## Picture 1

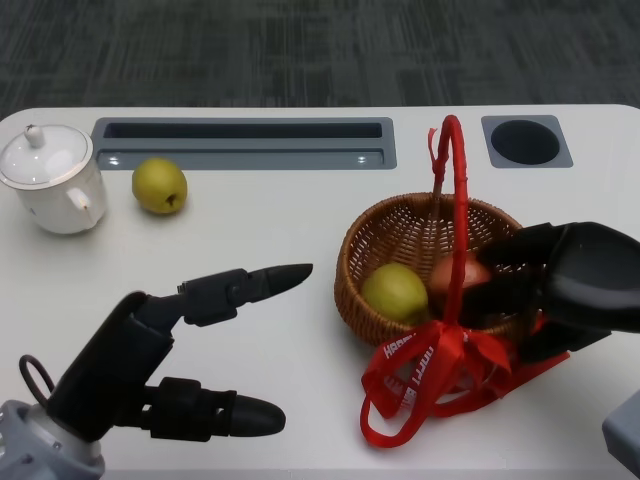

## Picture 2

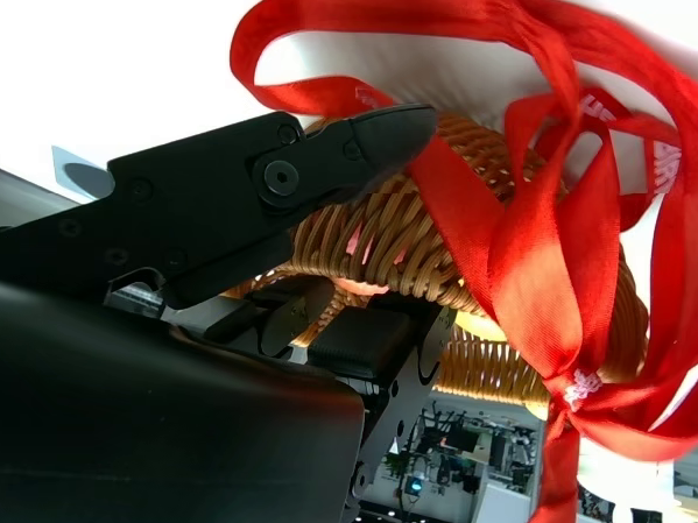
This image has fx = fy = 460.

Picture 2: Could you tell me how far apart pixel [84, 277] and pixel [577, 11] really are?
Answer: 6.3 in.
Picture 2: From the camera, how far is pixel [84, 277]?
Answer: 2.8 in.
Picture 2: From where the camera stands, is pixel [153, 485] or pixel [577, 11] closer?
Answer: Pixel [153, 485].
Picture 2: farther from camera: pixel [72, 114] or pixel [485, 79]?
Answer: Pixel [72, 114].
